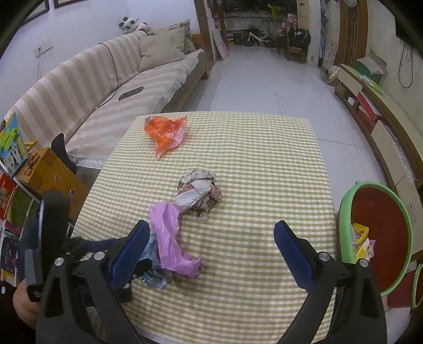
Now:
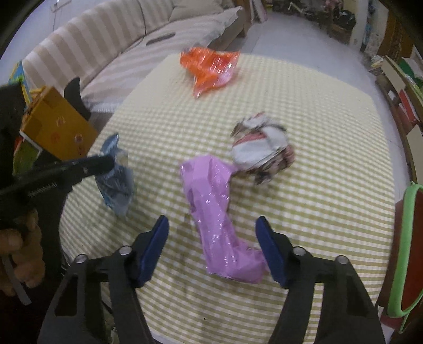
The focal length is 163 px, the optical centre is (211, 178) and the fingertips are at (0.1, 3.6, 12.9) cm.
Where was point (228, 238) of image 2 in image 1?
[174, 250]
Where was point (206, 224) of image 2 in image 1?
[161, 244]
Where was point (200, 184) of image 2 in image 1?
[158, 220]
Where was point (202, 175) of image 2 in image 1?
[160, 214]
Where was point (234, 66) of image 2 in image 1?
[183, 128]
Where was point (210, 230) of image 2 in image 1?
[164, 245]
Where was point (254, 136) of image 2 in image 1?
[188, 188]
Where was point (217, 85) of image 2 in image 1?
[173, 147]
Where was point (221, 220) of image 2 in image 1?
[168, 239]
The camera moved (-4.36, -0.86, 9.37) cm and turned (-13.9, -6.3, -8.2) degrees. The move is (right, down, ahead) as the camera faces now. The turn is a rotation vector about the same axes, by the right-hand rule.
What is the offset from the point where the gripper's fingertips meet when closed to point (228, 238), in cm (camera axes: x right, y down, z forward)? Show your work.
Same point in image 1: (174, 250)
Lens distortion: too large to triangulate
Estimated depth ~ 11.3 cm
Right of the camera ~ 1.2 cm
Down from the camera ~ 4.4 cm
From the fingertips = (right, down, depth) - fingertips = (1.2, 4.4, 11.3) - (0.1, 3.6, 12.9) = (1.1, 0.8, -1.6) cm
Would closing now pinch that exact spot? yes
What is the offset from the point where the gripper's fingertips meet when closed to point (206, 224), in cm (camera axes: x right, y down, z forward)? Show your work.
Same point in image 1: (161, 244)
Lens distortion: too large to triangulate
Estimated depth ~ 11.5 cm
Right of the camera ~ -0.4 cm
Down from the camera ~ 3.4 cm
From the fingertips = (right, down, depth) - fingertips = (-0.4, 3.4, 11.5) - (0.1, 3.6, 12.9) = (-0.5, -0.2, -1.4) cm
Would closing now pinch that exact spot? yes
